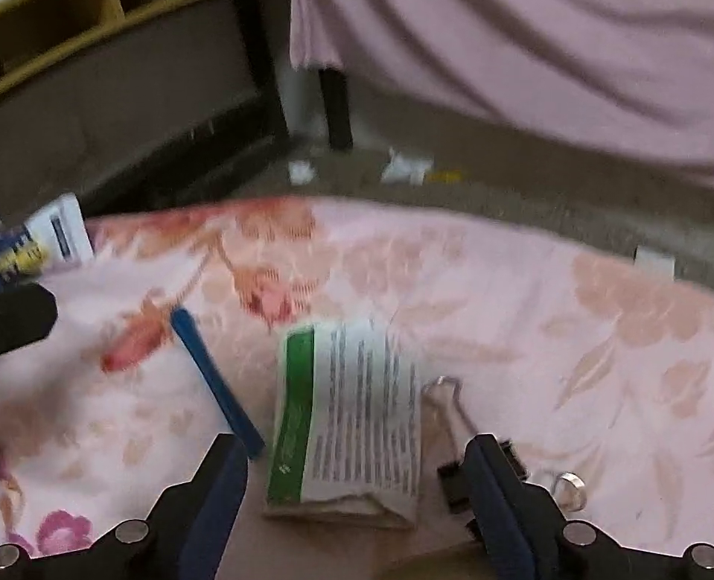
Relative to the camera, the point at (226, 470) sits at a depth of 91 millimeters.
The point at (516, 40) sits 725 millimeters from the camera.
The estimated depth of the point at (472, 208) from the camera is 1029 millimeters.
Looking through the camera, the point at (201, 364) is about 168 millimeters away.
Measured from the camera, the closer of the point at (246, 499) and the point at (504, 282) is the point at (246, 499).
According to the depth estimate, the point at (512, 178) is 1054 millimeters from the camera.
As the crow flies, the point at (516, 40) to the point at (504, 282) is 760 millimeters.
